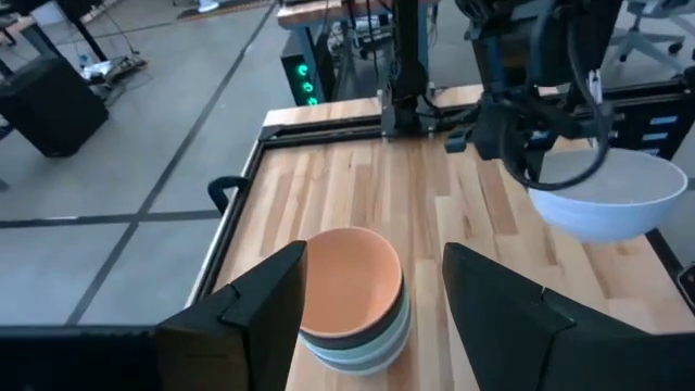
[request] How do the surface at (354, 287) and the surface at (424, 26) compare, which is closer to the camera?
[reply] the surface at (354, 287)
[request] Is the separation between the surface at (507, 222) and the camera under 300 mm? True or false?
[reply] false
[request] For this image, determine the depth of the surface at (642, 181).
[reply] 404 mm
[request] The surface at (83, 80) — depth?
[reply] 2994 mm
